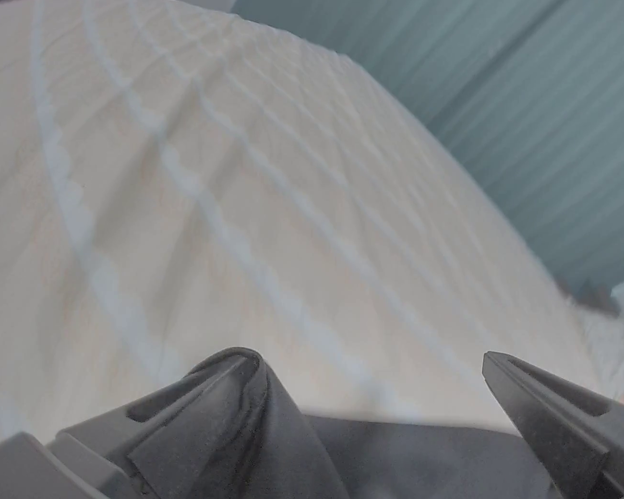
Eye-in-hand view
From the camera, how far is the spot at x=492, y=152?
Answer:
104.1 cm or so.
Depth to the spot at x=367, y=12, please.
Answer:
Maybe 103.8 cm.
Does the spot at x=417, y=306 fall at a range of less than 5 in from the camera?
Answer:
no
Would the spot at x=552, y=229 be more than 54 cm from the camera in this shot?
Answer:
yes
